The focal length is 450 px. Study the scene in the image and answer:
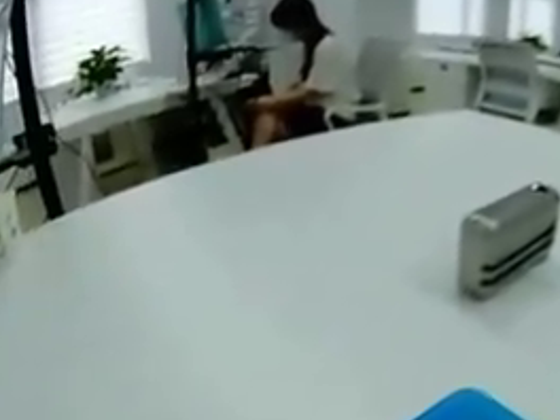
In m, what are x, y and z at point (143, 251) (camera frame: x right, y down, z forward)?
(-0.149, 0.038, 0.472)

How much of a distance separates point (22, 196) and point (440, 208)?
3.827m

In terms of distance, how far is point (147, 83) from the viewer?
9.331 feet

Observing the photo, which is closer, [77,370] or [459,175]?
[77,370]

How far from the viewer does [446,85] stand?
2.945 m

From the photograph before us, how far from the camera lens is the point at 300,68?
218.1cm

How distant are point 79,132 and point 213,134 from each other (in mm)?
716

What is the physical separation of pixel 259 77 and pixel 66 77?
2.423 metres

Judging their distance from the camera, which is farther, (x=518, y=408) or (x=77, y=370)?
(x=77, y=370)

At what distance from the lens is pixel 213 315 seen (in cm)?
34.7

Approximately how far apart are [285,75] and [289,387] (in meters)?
2.145

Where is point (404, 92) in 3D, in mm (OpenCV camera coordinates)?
(914, -947, 3359)

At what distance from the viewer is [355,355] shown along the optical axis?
0.282 metres

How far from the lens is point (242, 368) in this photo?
0.286m

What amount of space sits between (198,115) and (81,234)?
1428 mm

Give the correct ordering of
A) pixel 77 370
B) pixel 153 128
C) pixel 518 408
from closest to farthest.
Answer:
pixel 518 408 → pixel 77 370 → pixel 153 128

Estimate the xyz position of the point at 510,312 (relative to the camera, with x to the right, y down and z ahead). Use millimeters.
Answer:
(171, 74, 299)

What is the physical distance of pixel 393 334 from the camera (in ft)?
0.972

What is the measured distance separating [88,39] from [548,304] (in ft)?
14.149

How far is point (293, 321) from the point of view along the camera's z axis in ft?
1.064

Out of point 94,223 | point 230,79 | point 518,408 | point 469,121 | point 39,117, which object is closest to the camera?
point 518,408

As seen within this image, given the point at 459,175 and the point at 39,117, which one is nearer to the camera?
the point at 459,175

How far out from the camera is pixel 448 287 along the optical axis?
339mm
